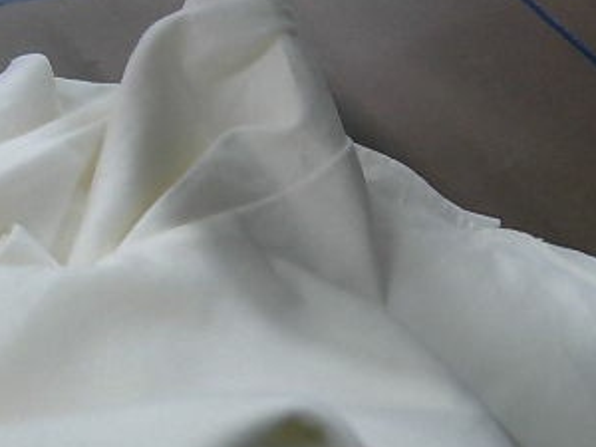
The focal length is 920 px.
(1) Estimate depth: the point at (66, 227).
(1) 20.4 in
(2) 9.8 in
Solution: 2
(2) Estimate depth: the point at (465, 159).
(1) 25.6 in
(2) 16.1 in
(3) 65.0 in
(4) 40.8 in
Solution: 2
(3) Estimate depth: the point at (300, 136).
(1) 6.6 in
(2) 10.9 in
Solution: 2
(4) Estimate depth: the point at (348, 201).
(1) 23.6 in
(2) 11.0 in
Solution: 2
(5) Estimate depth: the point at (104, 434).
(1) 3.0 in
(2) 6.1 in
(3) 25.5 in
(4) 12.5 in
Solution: 2
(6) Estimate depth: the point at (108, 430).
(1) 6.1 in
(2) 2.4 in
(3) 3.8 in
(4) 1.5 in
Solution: 1
